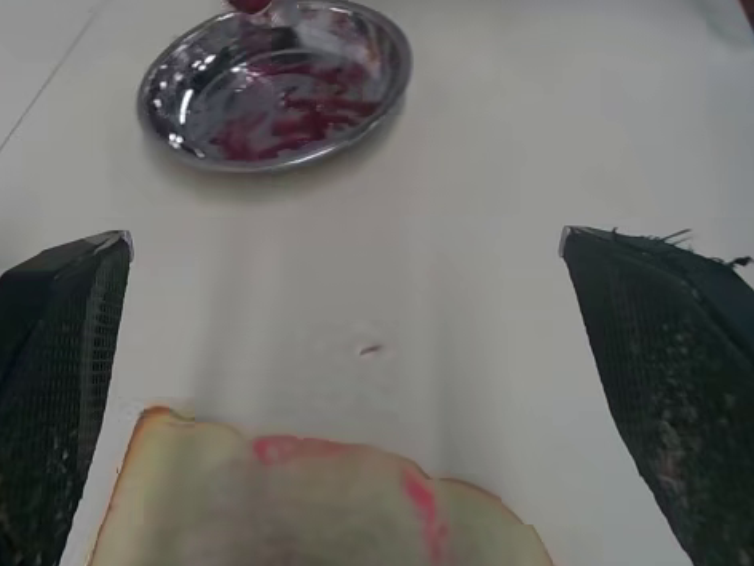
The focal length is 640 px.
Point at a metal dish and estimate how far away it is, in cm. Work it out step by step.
Location: (277, 91)
Endpoints: (141, 119), (410, 52)
Size in the image = √((410 − 141)² + (119 − 52)²) = 277 px
Real size ≈ 13.6 cm
Depth = focal length × real size ÷ size in the image = 640 × 13.6 ÷ 277 = 31.4 cm
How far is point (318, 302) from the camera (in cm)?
25.0
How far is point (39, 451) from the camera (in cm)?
6.8
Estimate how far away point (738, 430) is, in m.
0.063
